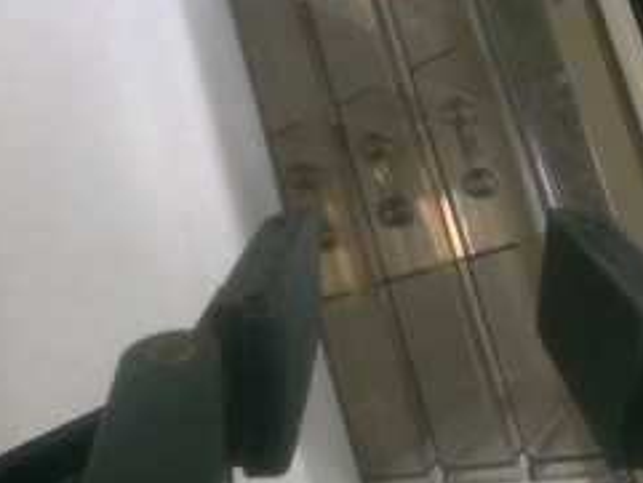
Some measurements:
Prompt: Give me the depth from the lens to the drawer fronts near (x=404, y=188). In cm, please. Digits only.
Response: 21.2

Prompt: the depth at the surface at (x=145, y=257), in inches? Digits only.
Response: 7.4

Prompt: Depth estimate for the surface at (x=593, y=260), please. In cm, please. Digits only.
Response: 7.9

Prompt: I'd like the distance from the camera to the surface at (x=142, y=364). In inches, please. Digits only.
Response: 2.7

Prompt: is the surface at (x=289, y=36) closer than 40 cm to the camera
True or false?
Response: true

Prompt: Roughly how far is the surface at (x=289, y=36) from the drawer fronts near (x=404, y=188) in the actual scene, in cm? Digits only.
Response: 8.1

